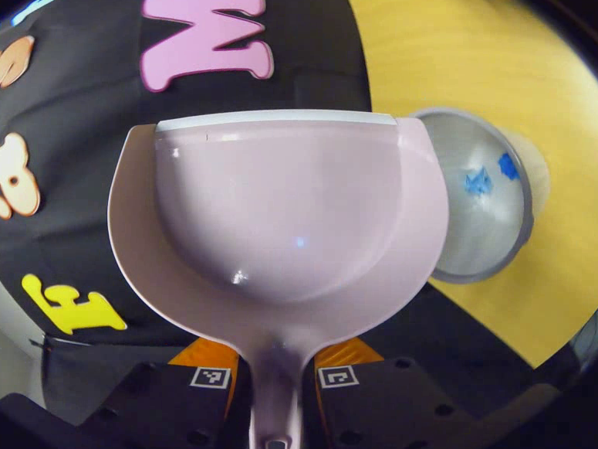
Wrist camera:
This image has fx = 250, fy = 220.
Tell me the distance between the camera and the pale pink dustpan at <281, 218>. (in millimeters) 143 mm
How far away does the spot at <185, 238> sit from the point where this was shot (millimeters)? 139 mm
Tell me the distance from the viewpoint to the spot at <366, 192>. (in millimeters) 145 mm
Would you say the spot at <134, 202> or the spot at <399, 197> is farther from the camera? the spot at <399, 197>
